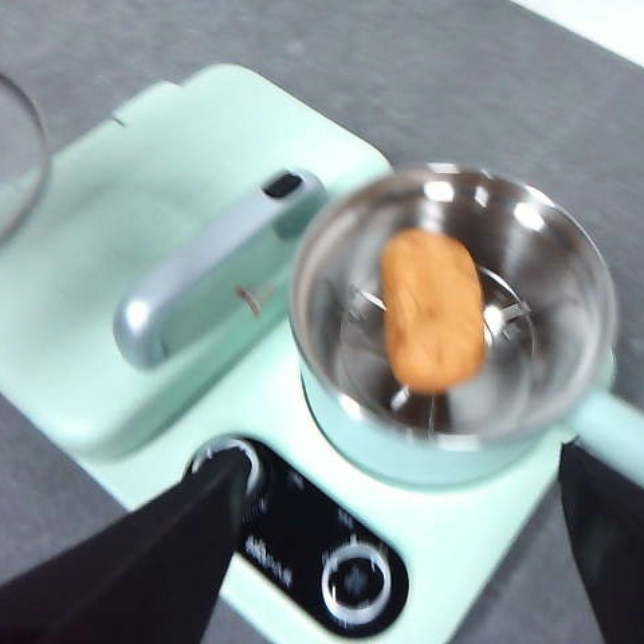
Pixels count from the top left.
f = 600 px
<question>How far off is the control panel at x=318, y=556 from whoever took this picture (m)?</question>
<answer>0.311 metres</answer>
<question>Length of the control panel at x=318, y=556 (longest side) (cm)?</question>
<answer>9.4 centimetres</answer>
